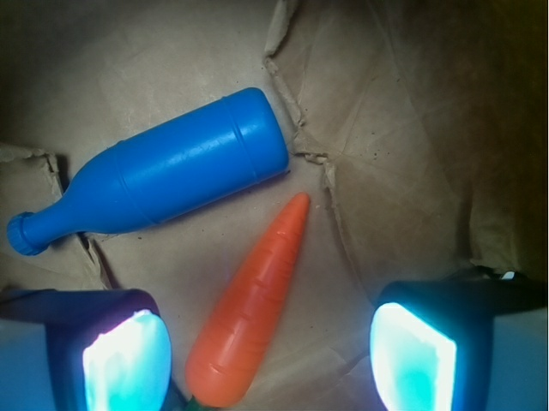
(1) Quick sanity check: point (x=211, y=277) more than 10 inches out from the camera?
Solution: no
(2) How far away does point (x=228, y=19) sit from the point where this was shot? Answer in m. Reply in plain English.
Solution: Along the camera's viewing axis, point (x=228, y=19) is 0.110 metres out.
